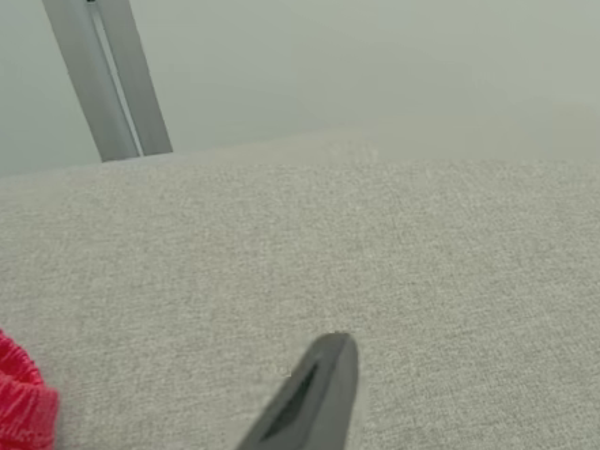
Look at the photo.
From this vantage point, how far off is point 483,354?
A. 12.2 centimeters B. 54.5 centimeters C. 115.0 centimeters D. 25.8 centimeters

D

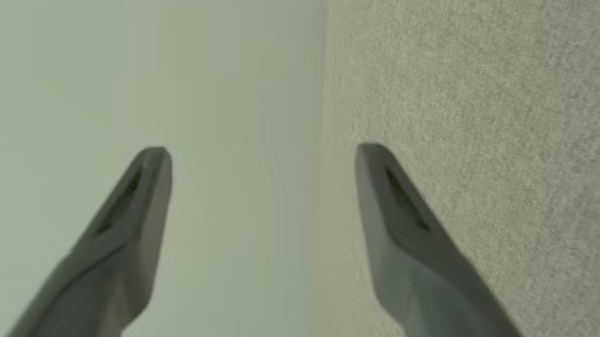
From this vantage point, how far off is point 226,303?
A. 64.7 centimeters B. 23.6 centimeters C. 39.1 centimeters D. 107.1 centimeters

D

